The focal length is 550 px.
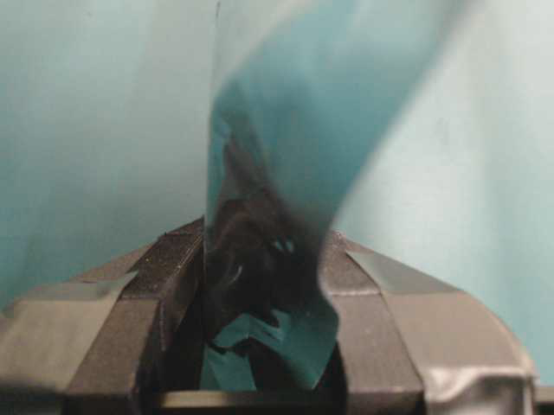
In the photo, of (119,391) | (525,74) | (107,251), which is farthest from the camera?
(525,74)

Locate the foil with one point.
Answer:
[267, 251]

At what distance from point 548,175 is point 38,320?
16.6 centimetres

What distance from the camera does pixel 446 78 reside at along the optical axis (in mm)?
198

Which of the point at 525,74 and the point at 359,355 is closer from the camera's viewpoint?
the point at 359,355

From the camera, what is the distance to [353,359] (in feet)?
0.234

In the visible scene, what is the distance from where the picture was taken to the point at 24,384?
0.067 meters

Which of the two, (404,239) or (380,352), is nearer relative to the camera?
(380,352)

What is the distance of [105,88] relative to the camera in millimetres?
184

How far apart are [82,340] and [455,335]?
0.168 ft

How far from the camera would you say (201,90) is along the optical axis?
18.6cm

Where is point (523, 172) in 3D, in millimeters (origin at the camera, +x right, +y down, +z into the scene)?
(85, -10, 183)

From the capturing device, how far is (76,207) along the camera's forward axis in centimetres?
16.6

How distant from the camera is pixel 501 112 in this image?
0.632ft

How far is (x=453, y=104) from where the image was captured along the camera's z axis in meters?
0.193

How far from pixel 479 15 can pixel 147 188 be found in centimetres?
14.5

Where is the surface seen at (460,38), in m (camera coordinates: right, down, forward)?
(0.073, -0.063, 0.207)

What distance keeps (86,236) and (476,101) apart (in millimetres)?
139
